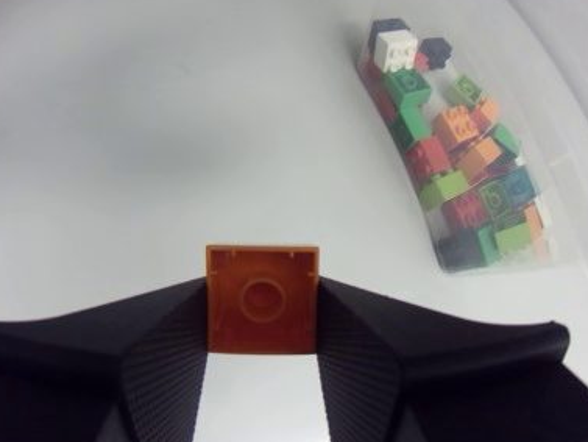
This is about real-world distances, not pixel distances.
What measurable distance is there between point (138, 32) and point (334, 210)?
270 mm

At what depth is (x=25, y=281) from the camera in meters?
0.226

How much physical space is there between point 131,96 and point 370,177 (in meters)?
0.228

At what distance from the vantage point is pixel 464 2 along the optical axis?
0.151 meters

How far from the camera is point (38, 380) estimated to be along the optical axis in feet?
0.121

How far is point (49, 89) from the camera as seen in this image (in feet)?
0.895

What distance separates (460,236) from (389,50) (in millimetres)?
162

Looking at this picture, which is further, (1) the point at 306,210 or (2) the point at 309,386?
(1) the point at 306,210

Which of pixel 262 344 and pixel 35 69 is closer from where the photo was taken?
pixel 262 344

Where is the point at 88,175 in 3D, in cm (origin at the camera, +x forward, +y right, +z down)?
(26.0, -17.2, -3.5)

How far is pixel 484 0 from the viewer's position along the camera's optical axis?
28.1 cm

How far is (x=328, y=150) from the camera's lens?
303 mm

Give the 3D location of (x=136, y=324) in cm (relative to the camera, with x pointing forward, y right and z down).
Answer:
(5.4, -2.6, 1.8)

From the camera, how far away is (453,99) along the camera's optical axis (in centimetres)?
21.3

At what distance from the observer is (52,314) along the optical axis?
0.738 ft

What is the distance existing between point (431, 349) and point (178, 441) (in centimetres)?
6.0

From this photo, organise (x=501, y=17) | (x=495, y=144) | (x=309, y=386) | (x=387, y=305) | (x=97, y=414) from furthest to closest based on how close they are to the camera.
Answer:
(x=501, y=17)
(x=309, y=386)
(x=495, y=144)
(x=387, y=305)
(x=97, y=414)

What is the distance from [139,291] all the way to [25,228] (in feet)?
0.389

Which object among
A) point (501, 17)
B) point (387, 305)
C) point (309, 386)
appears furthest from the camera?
point (501, 17)

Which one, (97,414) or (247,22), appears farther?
(247,22)

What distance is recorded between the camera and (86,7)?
307 millimetres

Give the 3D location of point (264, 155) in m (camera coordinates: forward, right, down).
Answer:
(0.291, -0.024, -0.054)

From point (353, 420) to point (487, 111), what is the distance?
0.186m
